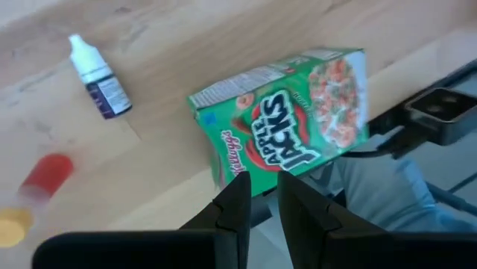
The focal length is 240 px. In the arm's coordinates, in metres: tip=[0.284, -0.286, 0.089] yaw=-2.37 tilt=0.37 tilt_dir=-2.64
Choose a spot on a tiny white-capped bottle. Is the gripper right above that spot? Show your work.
Tiny white-capped bottle: pixel (100, 78)
Spot straight below the gripper: (232, 139)
Offset right in the image ~ -0.068 m
Offset up in the image ~ 0.034 m
Image right, in the arm's axes = (cos(yaw), sin(yaw)) = (cos(-2.37), sin(-2.37)) = (-0.717, -0.697)
Image up, in the arm's axes = (-sin(yaw), cos(yaw)) = (0.697, -0.717)
Move = offset right * image right + offset up * image up = -0.068 * (-0.717, -0.697) + 0.034 * (0.697, -0.717) = (0.072, 0.023) m
New position = tip + move = (0.284, -0.286) + (0.072, 0.023) = (0.356, -0.263) m
Length of the move = sqrt(0.072**2 + 0.023**2) = 0.076 m
Lined up (within 0.02 m)? 0.076 >= 0.02, so no
